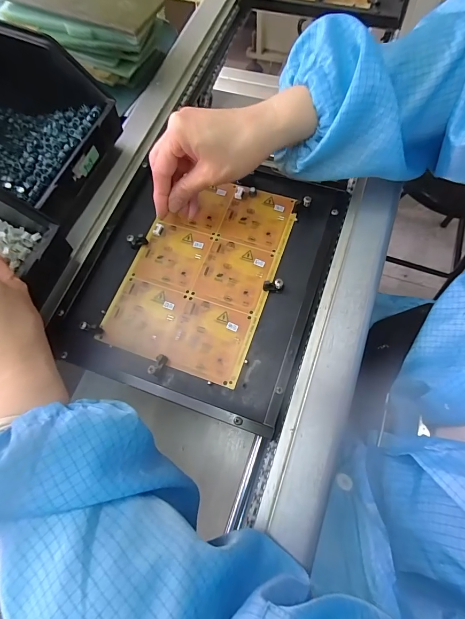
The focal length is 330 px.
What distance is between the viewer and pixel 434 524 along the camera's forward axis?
197 mm

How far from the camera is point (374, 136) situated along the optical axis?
0.881ft

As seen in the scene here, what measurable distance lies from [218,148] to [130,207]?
139 millimetres

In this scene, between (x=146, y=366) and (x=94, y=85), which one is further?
(x=94, y=85)

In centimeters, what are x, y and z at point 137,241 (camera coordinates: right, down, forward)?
(-10.0, -7.1, 34.7)

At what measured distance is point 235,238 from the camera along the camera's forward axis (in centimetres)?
34.6

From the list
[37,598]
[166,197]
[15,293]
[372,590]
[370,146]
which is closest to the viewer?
[37,598]

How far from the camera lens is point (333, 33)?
249mm

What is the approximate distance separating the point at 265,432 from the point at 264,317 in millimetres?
103

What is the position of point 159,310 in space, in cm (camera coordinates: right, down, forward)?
(-7.1, 0.1, 32.1)

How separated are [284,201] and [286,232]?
40 mm

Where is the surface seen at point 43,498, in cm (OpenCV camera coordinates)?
(-9.4, 9.4, 16.5)

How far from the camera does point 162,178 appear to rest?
0.301 m

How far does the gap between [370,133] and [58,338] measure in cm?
32.7

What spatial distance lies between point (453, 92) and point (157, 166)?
249mm

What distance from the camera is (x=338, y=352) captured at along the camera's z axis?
0.287 meters

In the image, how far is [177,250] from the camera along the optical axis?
347mm

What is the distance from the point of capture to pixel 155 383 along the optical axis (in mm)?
296

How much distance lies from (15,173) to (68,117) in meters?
0.081

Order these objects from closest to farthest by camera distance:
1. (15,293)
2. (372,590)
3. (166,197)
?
(15,293)
(166,197)
(372,590)

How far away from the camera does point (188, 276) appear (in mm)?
334

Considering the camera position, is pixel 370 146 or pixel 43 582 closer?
pixel 43 582
